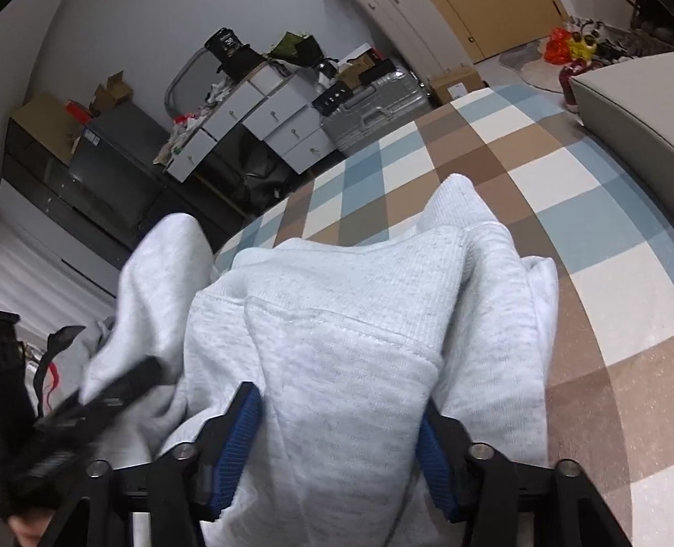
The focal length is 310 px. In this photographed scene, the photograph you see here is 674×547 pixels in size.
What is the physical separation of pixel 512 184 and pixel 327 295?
0.192 meters

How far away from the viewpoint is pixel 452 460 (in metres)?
0.070

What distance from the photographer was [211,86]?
155.2 cm

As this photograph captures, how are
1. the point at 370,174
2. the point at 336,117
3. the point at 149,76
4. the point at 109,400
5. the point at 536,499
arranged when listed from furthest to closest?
the point at 149,76, the point at 336,117, the point at 370,174, the point at 109,400, the point at 536,499

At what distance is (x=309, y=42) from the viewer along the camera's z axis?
1255mm

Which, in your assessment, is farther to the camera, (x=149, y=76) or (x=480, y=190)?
(x=149, y=76)

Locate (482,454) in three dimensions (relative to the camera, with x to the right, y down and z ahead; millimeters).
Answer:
(40, 48, 68)

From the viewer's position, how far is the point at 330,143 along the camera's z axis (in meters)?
1.500

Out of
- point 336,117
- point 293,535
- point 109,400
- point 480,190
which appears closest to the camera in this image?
point 293,535

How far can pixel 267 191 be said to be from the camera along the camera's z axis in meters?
1.803

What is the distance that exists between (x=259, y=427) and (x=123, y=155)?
6.640 ft

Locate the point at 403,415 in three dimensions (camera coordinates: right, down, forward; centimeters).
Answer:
(2.2, 4.6, 9.3)

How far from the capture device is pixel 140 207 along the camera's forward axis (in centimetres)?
177.8

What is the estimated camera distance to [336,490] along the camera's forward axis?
0.301 ft

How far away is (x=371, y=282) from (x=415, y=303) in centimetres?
2.1

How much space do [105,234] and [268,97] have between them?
1.676 metres

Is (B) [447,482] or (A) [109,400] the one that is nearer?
(B) [447,482]

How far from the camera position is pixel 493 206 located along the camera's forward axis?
0.219 metres

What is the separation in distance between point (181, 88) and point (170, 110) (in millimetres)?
177

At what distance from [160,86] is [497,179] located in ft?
7.249

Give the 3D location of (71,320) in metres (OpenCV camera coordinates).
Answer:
(-2.406, 0.344, 2.091)

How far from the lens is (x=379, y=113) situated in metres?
1.159

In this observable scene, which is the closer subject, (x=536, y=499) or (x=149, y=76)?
(x=536, y=499)
